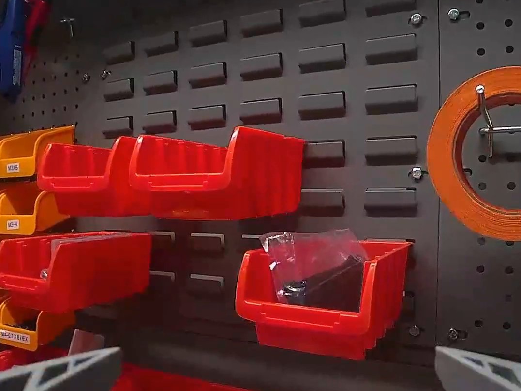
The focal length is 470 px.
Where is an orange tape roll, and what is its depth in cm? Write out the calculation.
Position in the image: (508, 86)
Endpoints: (513, 66), (513, 241)
Size in the image = 241 - 66 = 175 px
Physical size ≈ 11.7 cm
Depth = focal length · physical size / size in the image = 470 · 11.7 / 175 = 31.4 cm
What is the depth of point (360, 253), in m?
0.44
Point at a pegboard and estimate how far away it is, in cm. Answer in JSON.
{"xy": [267, 13], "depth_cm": 51.6}
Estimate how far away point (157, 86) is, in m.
0.59
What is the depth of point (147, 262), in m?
0.58
